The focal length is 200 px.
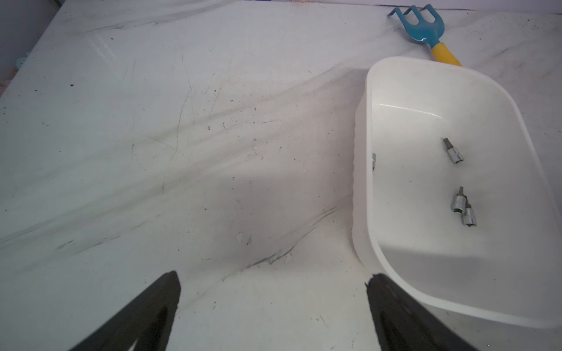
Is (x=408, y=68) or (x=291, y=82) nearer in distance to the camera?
(x=408, y=68)

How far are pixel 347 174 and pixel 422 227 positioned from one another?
97 mm

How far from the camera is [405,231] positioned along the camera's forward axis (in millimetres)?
220

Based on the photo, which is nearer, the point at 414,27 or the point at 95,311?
the point at 95,311

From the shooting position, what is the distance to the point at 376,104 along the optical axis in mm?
282

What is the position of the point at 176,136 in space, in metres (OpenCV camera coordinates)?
(-0.133, -0.045, 0.261)

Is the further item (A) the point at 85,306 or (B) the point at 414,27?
(B) the point at 414,27

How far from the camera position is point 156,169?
242 millimetres

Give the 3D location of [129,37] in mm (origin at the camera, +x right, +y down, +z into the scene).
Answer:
(-248, -215, 333)

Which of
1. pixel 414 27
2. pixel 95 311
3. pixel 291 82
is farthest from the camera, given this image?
pixel 414 27

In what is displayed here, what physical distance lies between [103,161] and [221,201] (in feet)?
0.516

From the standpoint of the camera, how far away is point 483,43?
0.358 meters

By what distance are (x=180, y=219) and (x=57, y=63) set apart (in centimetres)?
32.6

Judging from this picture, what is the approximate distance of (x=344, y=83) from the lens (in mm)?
307

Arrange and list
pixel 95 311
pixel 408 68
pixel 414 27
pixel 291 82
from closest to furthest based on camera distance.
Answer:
pixel 95 311 → pixel 408 68 → pixel 291 82 → pixel 414 27

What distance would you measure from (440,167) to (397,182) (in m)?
0.066

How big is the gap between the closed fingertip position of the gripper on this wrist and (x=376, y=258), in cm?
9.5

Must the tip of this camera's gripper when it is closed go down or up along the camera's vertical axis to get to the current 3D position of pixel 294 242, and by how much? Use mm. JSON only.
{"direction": "down", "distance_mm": 20}

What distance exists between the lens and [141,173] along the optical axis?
239 mm

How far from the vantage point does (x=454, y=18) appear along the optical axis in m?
0.384

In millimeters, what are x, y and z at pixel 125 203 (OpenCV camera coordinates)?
(-172, 32, 225)

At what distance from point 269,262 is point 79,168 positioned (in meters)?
0.253

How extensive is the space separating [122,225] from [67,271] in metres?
0.059

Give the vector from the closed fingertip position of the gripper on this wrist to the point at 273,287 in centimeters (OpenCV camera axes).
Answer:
(-0.3, 5.7, 10.2)

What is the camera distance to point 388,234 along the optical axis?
217 mm

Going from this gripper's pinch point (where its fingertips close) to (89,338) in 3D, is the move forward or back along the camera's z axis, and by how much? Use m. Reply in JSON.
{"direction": "back", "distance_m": 0.035}

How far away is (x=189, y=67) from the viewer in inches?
12.21
